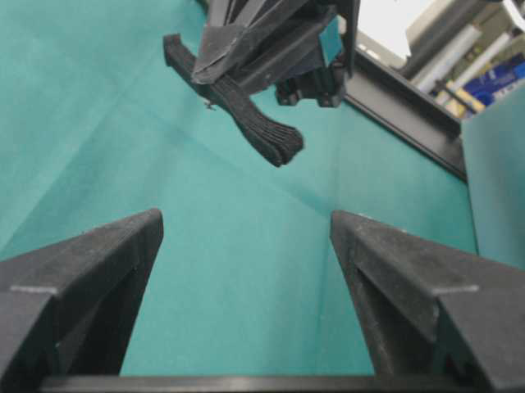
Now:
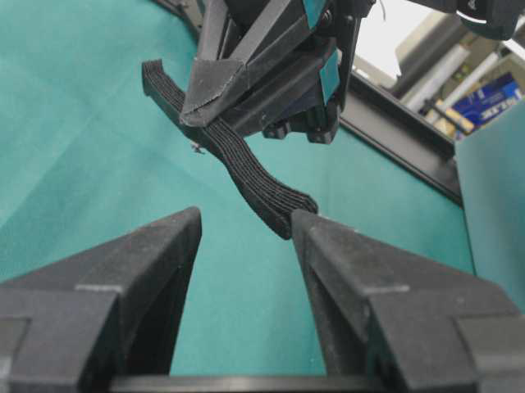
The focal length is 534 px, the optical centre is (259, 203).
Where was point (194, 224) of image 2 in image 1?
on the gripper
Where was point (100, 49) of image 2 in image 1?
[125, 31]
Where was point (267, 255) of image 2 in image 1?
[281, 224]
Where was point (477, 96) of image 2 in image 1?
[489, 76]
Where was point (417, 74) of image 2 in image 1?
[428, 54]
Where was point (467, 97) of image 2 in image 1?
[478, 78]
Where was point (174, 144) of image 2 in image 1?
[194, 121]
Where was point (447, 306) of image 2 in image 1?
on the gripper
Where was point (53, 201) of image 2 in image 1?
[88, 171]
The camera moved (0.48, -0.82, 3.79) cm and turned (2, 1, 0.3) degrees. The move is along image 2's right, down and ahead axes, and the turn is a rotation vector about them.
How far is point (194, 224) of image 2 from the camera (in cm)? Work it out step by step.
In image 1: it moves with the camera, so can't triangulate
Depth: about 14.6 cm
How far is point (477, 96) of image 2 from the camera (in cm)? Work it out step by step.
In image 1: (489, 76)
Lens distortion: small
Without the rotation = (489, 76) rotated by (-2, -1, -0.3) degrees = (476, 95)
Parallax in x = 476 - 477 = -1 px, too small to triangulate
Depth: about 253.5 cm
